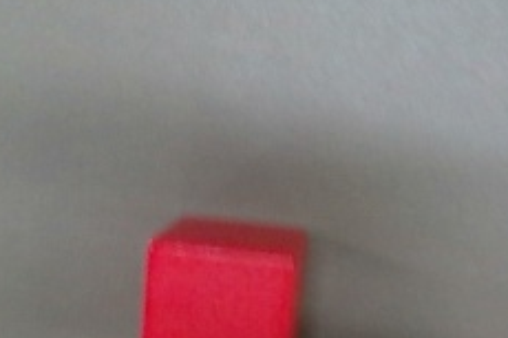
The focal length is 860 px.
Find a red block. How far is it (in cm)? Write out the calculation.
Pixel: (221, 305)
Edge pixels: (142, 296), (298, 313)
Size in the image = sqrt((298 - 142)^2 + (313 - 296)^2) = 157 px
Physical size ≈ 5.2 cm
Depth = focal length * physical size / size in the image = 860 * 5.2 / 157 = 28.5 cm
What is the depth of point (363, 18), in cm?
31.3
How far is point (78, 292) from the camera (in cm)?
33.4
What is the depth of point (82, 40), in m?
0.314
